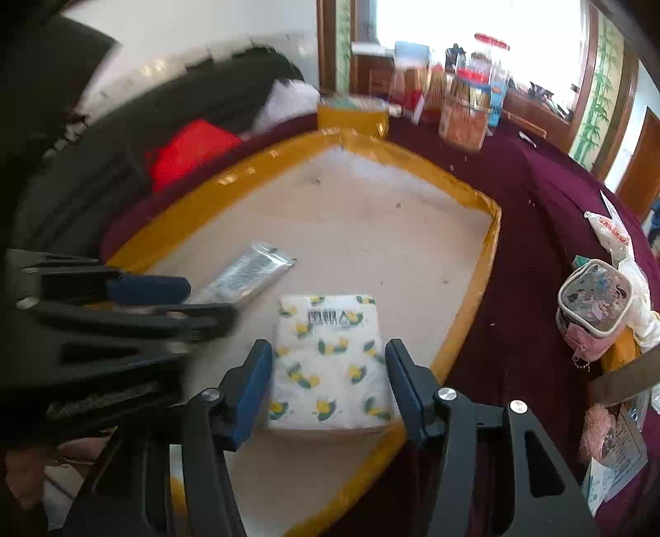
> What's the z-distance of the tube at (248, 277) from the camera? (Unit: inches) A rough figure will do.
6 in.
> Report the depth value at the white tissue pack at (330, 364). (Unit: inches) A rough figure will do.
4 in.
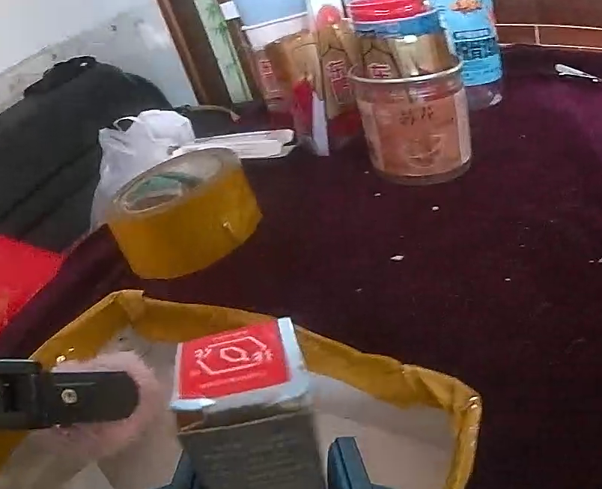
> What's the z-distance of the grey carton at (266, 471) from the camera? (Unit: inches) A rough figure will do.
4 in.
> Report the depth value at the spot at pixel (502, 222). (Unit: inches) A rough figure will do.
10 in.
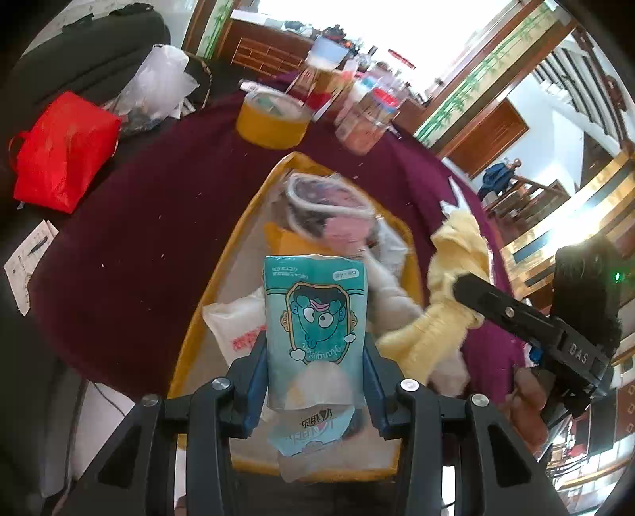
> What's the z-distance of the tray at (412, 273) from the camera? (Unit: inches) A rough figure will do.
10 in.
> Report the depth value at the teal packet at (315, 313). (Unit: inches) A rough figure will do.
4 in.
